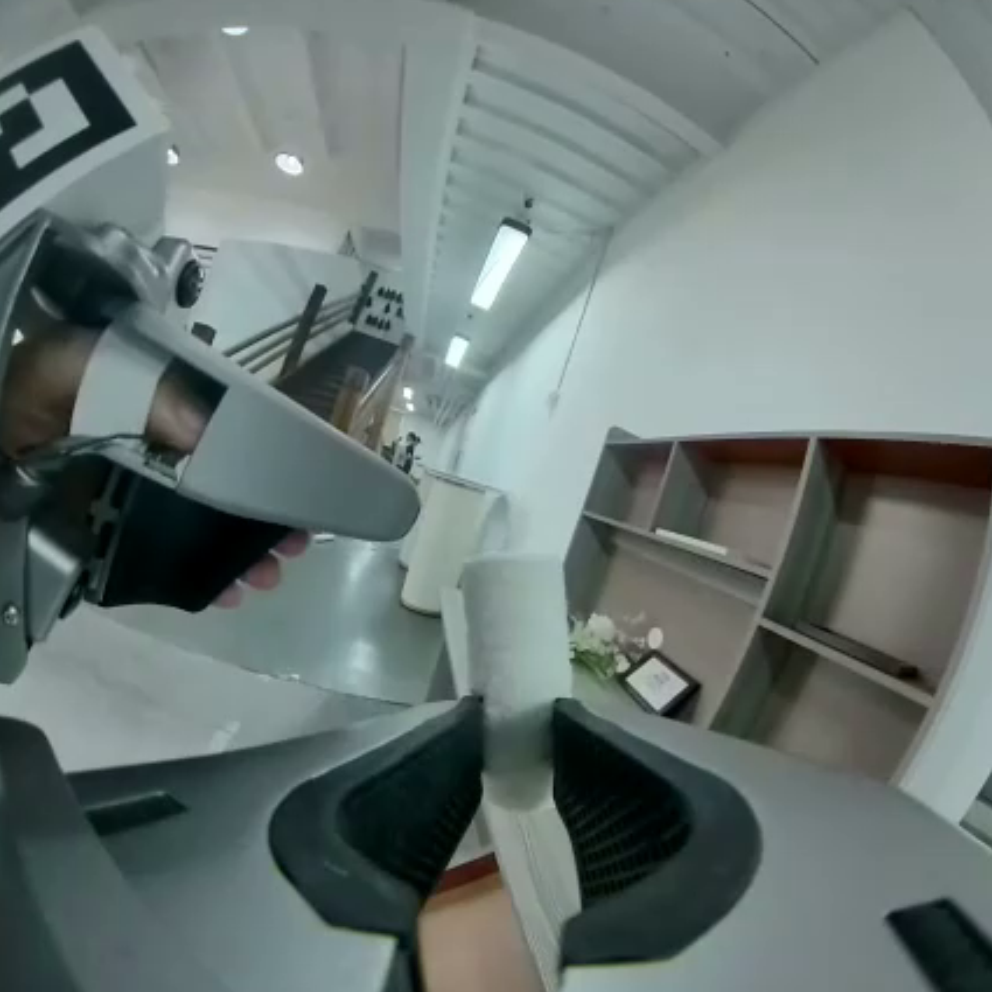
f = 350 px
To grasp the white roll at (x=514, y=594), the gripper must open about 3.3cm.
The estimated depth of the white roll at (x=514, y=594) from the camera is 11.3cm.
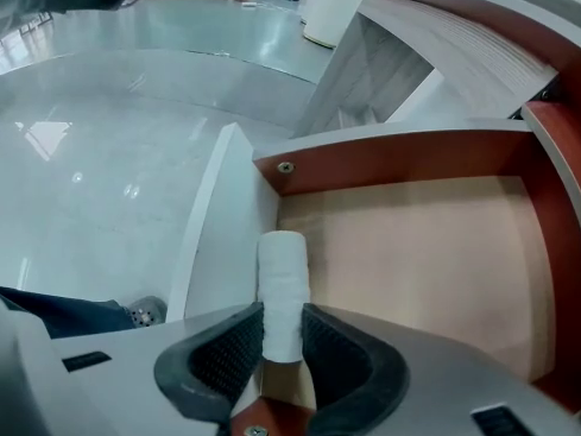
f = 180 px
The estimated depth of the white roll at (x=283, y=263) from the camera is 11.3cm.
